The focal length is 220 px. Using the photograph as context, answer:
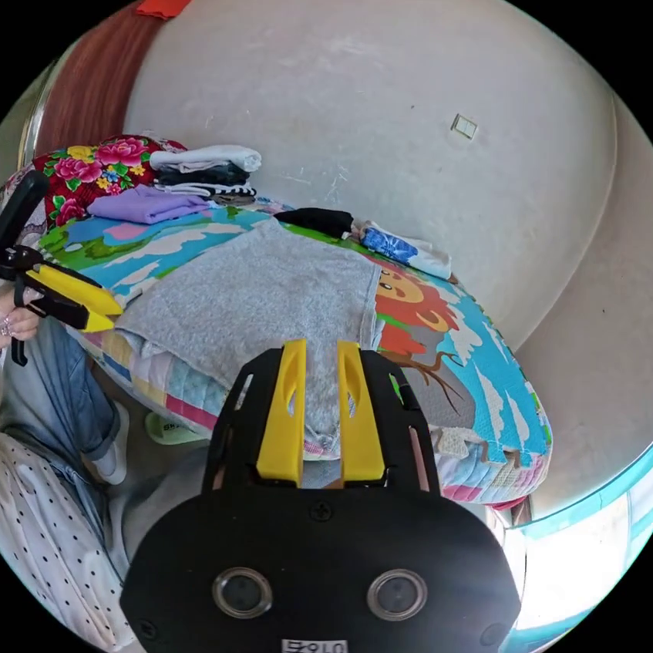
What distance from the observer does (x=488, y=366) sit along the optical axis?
16.15 inches

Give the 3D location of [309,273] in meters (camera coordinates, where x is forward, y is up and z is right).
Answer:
(0.476, 0.119, -0.038)

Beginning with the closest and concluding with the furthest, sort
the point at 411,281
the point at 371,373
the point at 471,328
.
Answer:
the point at 371,373 < the point at 471,328 < the point at 411,281

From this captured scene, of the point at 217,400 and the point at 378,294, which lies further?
the point at 378,294

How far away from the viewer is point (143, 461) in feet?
1.82

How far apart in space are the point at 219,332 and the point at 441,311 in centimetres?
55.7

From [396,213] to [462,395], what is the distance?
1141 millimetres

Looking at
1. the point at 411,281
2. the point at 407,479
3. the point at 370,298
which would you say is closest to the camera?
the point at 407,479

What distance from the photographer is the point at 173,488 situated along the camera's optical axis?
24.5 cm

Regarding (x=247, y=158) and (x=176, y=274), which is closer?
(x=176, y=274)

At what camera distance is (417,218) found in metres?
1.13

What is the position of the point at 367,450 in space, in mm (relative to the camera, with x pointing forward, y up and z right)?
(62, -40, 13)

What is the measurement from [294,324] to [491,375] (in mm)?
431

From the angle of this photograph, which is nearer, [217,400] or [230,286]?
[217,400]

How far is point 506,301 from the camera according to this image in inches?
50.83

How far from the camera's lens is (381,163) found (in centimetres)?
98.7

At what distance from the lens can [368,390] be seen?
84 mm

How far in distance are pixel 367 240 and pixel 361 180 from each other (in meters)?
0.50

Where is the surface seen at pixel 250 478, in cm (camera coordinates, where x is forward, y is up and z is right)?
(5.3, -4.5, -2.3)

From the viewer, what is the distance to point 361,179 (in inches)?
41.72

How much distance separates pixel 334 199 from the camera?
115.4cm

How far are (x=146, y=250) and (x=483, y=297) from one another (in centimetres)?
181.9

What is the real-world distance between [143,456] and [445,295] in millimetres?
1322
